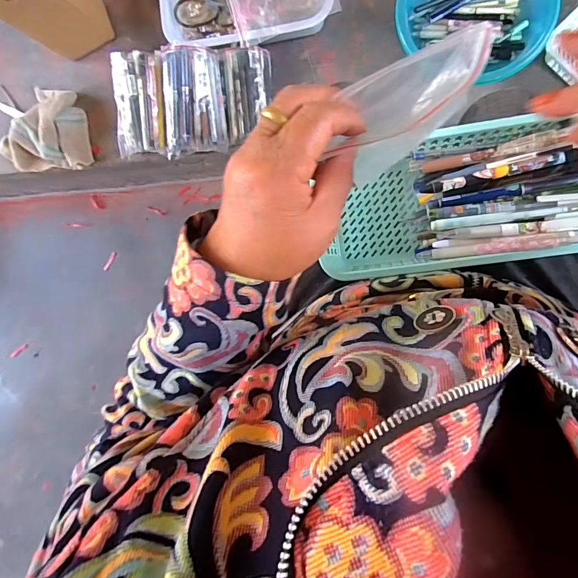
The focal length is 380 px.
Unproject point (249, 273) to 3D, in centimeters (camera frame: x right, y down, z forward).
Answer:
(-2.0, -1.0, 21.7)

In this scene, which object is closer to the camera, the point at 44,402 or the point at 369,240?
the point at 369,240

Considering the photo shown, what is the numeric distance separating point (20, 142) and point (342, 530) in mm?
868

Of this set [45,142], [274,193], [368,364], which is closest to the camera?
[274,193]

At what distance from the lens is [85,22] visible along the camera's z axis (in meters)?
0.666

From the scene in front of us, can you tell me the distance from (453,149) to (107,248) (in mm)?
883

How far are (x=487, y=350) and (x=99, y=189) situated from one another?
3.180ft

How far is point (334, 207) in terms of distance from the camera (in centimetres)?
21.0

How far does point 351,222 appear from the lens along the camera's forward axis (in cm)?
40.2

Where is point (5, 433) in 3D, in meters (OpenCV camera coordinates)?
(-0.730, 0.369, 1.134)

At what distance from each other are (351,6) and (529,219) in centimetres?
53.6

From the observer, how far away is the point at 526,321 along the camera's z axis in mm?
193

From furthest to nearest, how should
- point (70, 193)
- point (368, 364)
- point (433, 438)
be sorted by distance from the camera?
point (70, 193) → point (368, 364) → point (433, 438)

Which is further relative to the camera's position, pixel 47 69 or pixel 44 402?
pixel 44 402

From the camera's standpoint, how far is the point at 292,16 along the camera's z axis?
0.574 meters

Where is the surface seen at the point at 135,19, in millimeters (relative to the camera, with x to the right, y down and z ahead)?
(-281, -504, 706)

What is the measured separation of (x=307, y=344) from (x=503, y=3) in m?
0.639

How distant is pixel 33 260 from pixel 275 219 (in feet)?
3.490

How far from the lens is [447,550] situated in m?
0.122

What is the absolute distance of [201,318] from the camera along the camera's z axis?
23.7 cm

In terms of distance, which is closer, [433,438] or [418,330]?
[433,438]

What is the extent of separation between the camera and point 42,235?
1.027m

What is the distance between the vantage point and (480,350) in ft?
0.604
